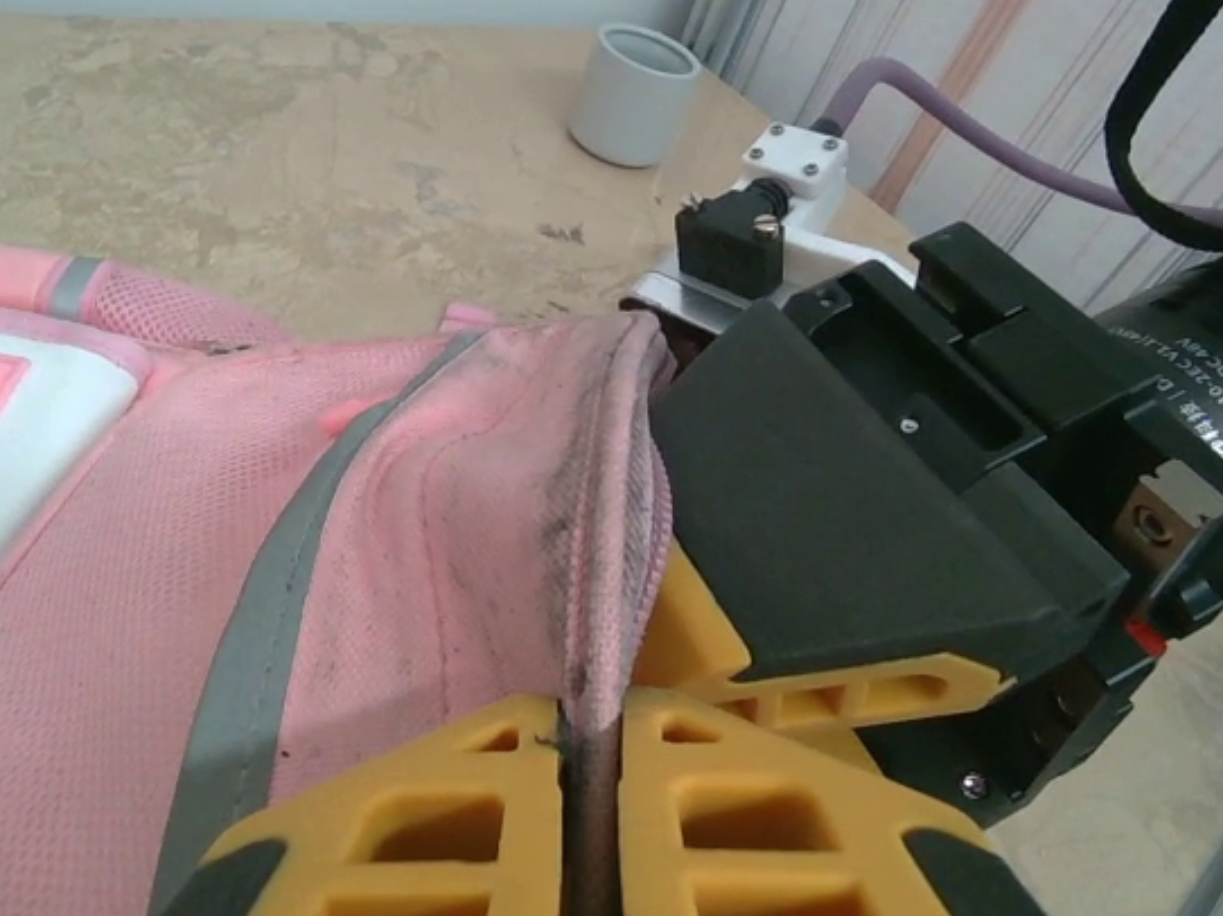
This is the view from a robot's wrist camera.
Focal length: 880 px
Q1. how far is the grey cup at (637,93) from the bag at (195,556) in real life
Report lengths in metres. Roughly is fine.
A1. 0.46 metres or so.

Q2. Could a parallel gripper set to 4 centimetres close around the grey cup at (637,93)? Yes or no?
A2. no

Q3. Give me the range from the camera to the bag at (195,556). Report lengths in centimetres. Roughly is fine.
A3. That's 21 centimetres.

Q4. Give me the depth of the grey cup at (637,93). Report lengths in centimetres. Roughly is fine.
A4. About 58 centimetres.

